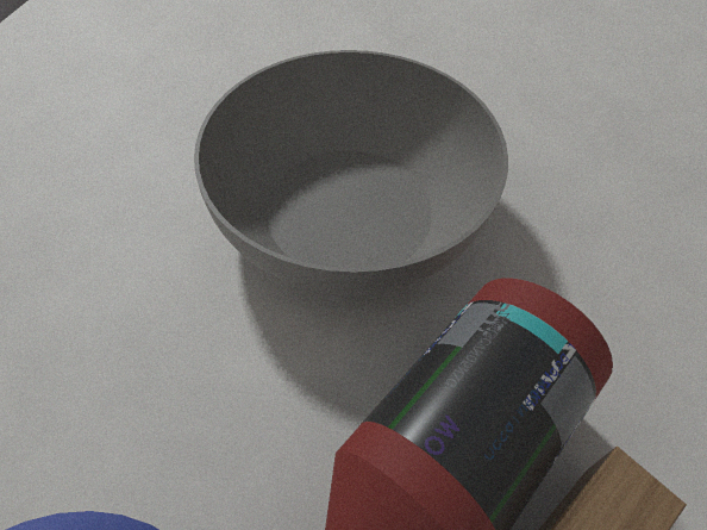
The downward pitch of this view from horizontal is 55 deg.
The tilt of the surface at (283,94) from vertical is 17 deg.
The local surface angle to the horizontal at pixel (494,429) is 16 deg.
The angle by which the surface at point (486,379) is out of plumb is 83 deg.
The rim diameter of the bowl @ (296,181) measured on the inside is 6 inches.
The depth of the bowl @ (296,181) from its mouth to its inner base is 2 inches.
